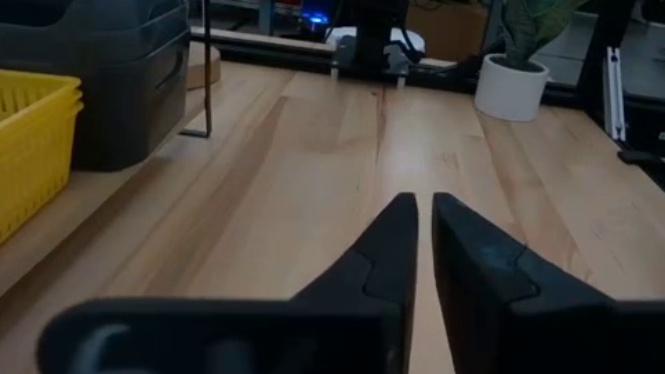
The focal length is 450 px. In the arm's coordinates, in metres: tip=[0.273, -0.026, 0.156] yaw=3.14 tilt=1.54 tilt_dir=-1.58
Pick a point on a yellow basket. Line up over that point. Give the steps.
Yellow basket: pixel (4, 98)
Where the gripper would land: below the picture
Gap right in the picture ≈ -0.264 m
Gap up in the picture ≈ 0.192 m
Picture right, in the arm's axes = (cos(yaw), sin(yaw)) = (cos(3.14), sin(3.14)) = (-1.000, 0.002)
Picture up, in the arm's axes = (-sin(yaw), cos(yaw)) = (-0.002, -1.000)
Move = gap right * picture right + gap up * picture up = -0.264 * (-1.000, 0.002) + 0.192 * (-0.002, -1.000) = (0.264, -0.193) m
New position = tip + move = (0.273, -0.026) + (0.264, -0.193) = (0.537, -0.219) m
Distance to move = sqrt(0.264^2 + (-0.193)^2) = 0.327 m
Lined up before the move (within 0.02 m)? 0.327 >= 0.02, so no
